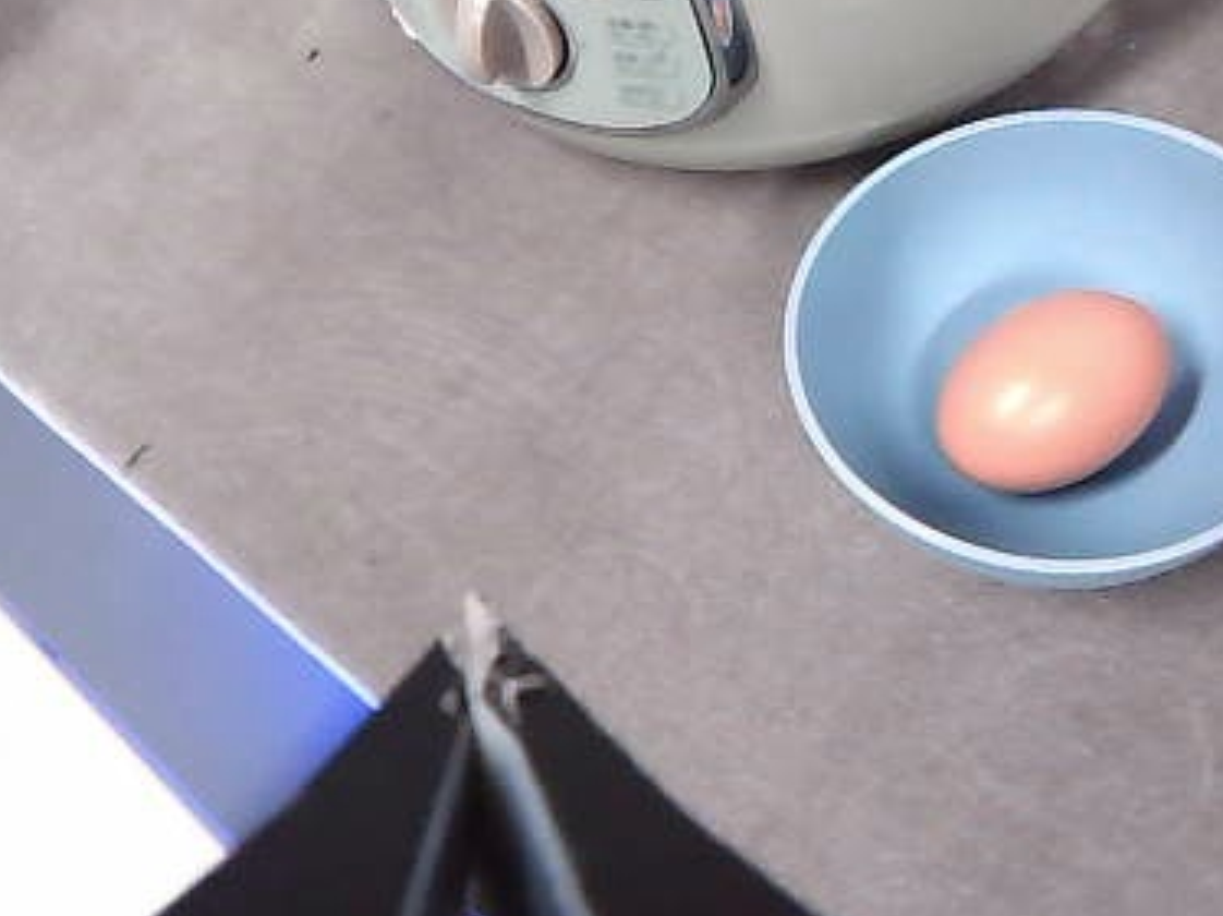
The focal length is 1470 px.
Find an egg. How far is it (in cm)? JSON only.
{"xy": [1051, 387], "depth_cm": 35.0}
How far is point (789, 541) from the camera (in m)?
0.388
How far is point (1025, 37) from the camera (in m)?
0.385
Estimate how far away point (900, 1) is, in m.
0.356
